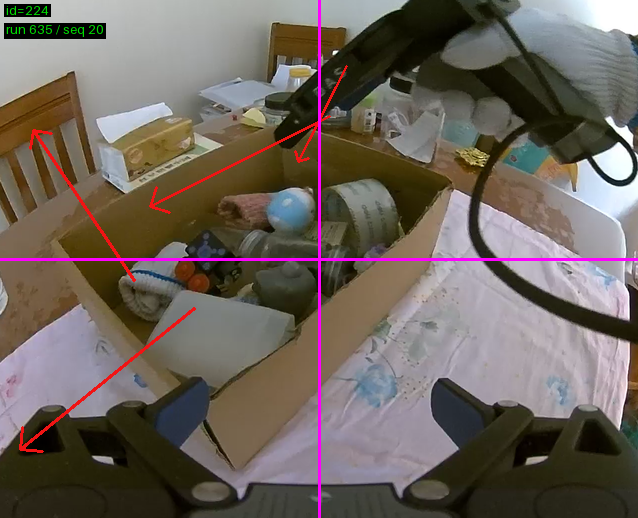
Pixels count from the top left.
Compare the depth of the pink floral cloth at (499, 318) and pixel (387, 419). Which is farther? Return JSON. {"estimate": "pink floral cloth at (499, 318)"}
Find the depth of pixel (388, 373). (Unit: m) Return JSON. {"estimate_m": 0.289}
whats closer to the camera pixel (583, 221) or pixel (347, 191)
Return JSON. {"estimate": "pixel (347, 191)"}
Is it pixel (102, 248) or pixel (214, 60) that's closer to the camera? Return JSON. {"estimate": "pixel (102, 248)"}
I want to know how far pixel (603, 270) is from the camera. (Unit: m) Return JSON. {"estimate_m": 0.401}
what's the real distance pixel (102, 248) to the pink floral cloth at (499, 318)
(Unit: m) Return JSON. {"estimate_m": 0.383}
